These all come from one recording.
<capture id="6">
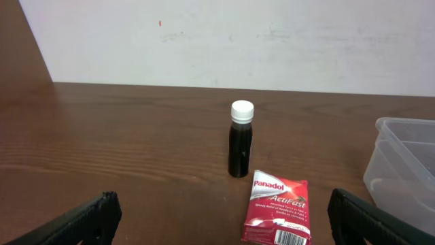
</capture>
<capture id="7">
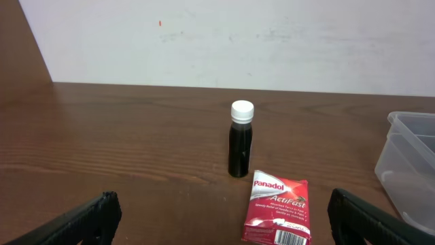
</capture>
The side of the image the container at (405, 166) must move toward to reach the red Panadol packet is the left.
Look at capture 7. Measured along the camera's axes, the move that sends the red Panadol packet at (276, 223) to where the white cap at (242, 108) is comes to 3.1 cm to the left, 12.6 cm up and 5.3 cm forward.
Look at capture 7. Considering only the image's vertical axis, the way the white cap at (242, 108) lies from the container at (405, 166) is up.
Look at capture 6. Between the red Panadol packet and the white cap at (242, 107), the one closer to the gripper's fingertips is the red Panadol packet.
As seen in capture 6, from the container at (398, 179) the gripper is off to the left.
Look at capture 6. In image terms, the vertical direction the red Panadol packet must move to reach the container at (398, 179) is up.
